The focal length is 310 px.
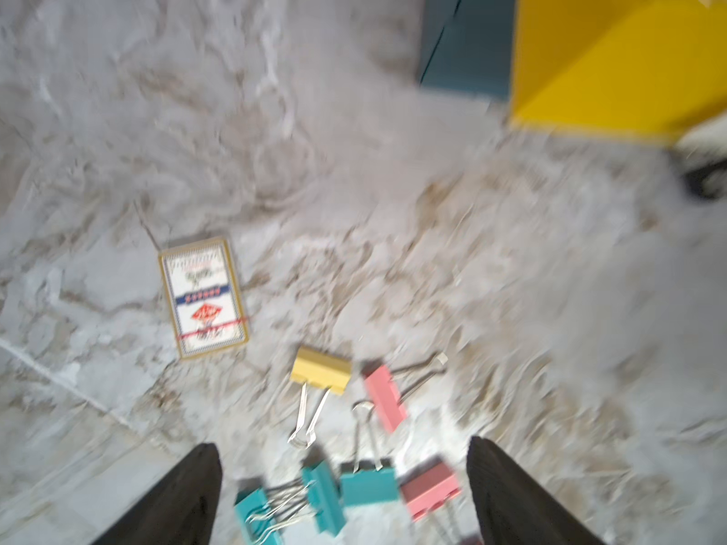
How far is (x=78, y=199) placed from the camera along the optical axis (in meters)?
0.264

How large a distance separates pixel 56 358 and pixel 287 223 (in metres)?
0.231

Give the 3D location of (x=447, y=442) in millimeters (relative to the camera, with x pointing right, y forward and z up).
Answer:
(80, 296, -154)

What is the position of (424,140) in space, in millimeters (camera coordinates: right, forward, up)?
(60, 321, 125)

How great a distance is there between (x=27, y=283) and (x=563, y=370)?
20.13 inches

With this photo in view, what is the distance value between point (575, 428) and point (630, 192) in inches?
9.44

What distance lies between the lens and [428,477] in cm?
28.1

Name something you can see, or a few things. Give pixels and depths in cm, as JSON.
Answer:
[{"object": "card box", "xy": [204, 296], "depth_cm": 25.6}]

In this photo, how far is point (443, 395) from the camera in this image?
29.9 centimetres

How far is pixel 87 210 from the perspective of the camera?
0.265 m

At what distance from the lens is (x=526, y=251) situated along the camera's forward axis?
32.6 cm

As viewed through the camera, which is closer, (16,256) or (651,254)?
(16,256)

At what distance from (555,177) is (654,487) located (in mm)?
314

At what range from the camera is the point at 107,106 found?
10.87 inches

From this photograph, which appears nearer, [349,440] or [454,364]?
[349,440]

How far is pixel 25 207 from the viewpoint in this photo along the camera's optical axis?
0.842 ft

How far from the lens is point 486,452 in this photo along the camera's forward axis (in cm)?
8.4
